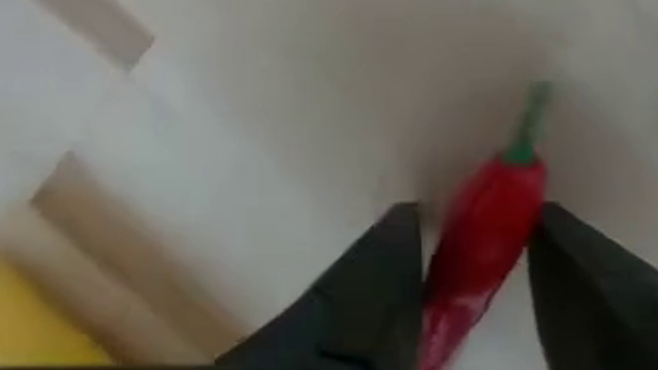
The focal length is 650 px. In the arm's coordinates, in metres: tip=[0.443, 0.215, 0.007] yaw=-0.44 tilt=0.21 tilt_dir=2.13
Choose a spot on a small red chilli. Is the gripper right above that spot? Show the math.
Small red chilli: pixel (480, 239)
Spot straight below the gripper: (475, 233)
Error right in the image ≈ 0.001 m
Error up in the image ≈ 0.004 m
Image right, in the arm's axes = (cos(yaw), sin(yaw)) = (cos(-0.44), sin(-0.44)) = (0.905, -0.426)
Image up, in the arm's axes = (-sin(yaw), cos(yaw)) = (0.426, 0.905)
Move = error right × image right + error up × image up = 0.001 × (0.905, -0.426) + 0.004 × (0.426, 0.905) = (0.003, 0.003) m
New position = tip + move = (0.443, 0.215) + (0.003, 0.003) = (0.446, 0.218) m
Length of the move = √(0.003² + 0.003²) = 0.004 m
Lined up (within 0.02 m)? 0.004 < 0.02, so yes
